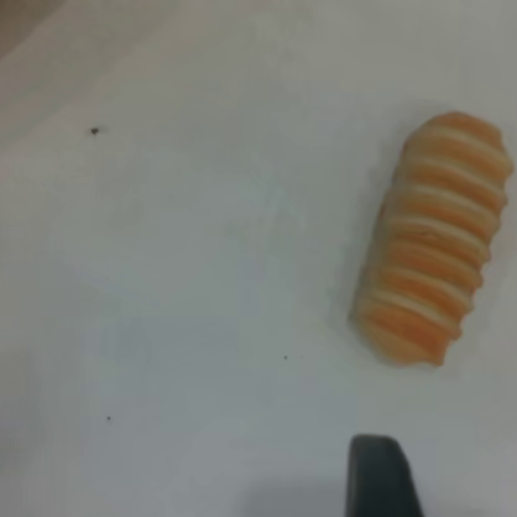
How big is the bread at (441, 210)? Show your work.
Actual span ≈ 14.7 cm
Opposite edges: (396, 362), (470, 115)
Apparent span = sqrt((470 - 396)^2 + (362 - 115)^2) = 258 px
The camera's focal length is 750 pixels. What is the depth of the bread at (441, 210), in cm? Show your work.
Depth = focal length * actual span / apparent span = 750 * 14.7 / 258 = 42.7 cm
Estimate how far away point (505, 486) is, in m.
0.41
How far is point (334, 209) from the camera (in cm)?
44.5
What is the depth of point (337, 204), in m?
0.45
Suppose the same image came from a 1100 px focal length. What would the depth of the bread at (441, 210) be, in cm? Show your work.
Depth = focal length * actual span / apparent span = 1100 * 14.7 / 258 = 62.7 cm
